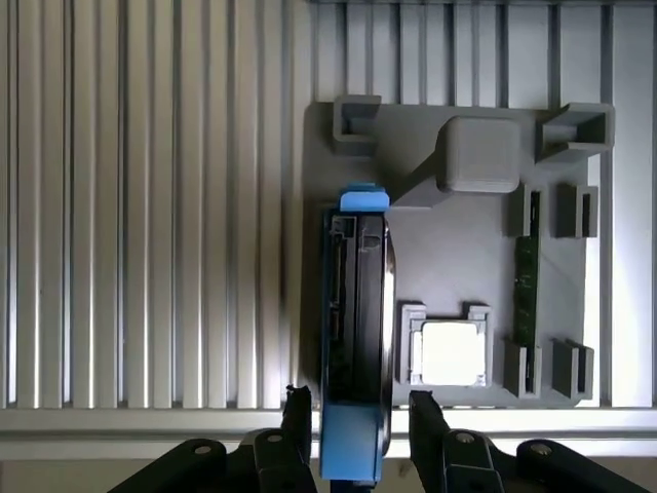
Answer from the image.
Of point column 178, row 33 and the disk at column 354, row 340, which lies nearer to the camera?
the disk at column 354, row 340

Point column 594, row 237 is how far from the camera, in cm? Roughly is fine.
roughly 27 centimetres

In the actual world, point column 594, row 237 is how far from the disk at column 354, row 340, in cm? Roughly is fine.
roughly 21 centimetres

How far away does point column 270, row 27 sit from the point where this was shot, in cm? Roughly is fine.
roughly 29 centimetres

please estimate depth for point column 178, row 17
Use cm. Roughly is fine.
roughly 29 centimetres

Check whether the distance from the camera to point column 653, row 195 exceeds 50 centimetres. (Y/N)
N

